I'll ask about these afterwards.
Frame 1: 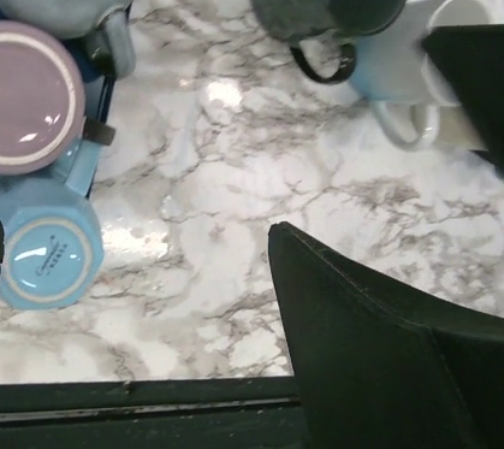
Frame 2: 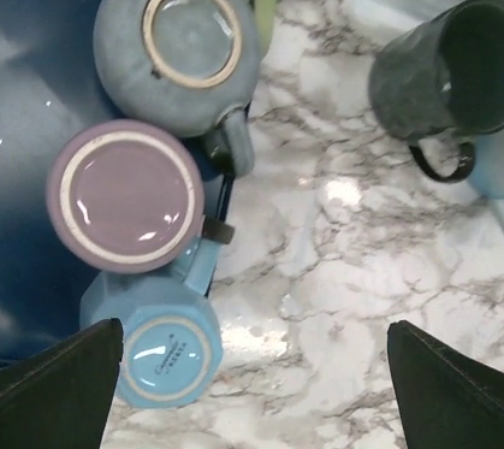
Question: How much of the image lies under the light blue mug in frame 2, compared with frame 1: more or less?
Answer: less

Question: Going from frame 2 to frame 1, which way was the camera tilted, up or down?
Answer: down

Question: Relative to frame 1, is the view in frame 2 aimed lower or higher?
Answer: higher

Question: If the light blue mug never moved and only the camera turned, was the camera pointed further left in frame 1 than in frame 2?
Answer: no

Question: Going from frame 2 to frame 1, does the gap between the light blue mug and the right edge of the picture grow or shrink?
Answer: grow

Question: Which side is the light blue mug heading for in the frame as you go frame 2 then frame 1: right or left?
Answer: left

